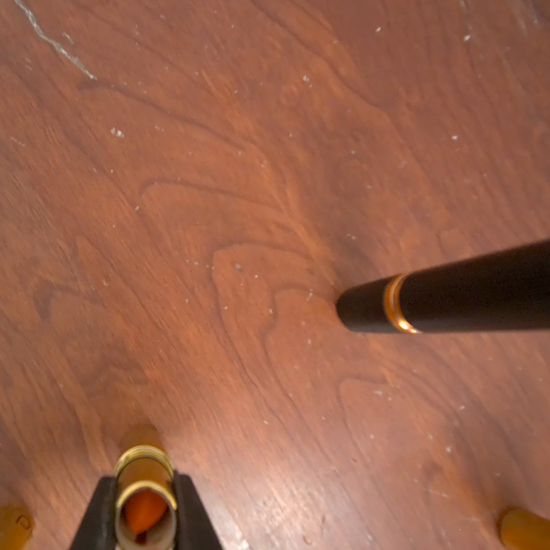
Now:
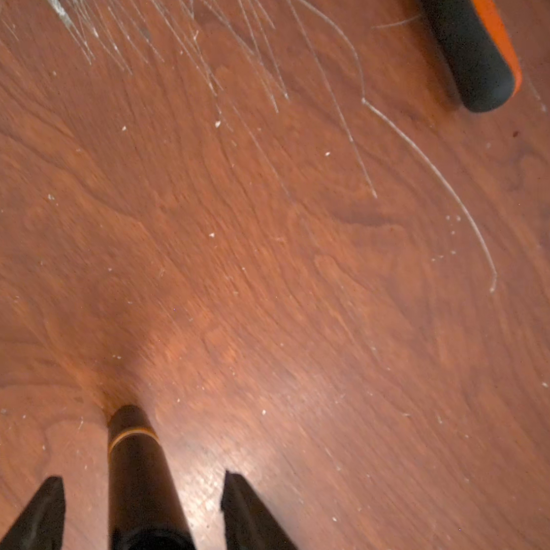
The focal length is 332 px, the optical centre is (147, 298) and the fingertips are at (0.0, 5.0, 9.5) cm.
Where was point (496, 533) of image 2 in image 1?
out of view
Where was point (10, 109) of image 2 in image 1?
out of view
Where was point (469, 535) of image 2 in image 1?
out of view
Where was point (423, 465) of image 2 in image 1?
out of view
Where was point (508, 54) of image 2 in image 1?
out of view
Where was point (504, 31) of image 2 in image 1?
out of view
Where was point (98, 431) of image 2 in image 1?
[325, 307]
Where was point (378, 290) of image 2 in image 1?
out of view
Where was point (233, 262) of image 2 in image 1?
[474, 166]
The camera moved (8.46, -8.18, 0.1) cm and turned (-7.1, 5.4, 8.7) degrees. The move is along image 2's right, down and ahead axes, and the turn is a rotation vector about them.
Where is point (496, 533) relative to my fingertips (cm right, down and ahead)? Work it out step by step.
In image 1: out of view, so can't triangulate
Depth by eye ≈ 18.1 cm
Right of the camera ≈ 19.1 cm
Down from the camera ≈ 12.0 cm
Offset = (right, down, depth) − fingertips = (19.1, 12.0, 18.1) − (0.0, 5.0, 9.5) = (19.1, 7.0, 8.6) cm
Between the fingers? no
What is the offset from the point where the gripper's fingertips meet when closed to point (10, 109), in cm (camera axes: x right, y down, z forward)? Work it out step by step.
In image 1: out of view, so can't triangulate
Depth by eye ≈ 14.1 cm
Right of the camera ≈ -5.8 cm
Down from the camera ≈ -7.5 cm
Offset = (right, down, depth) − fingertips = (-5.8, -7.5, 14.1) − (0.0, 5.0, 9.5) = (-5.8, -12.5, 4.6) cm
Between the fingers? no
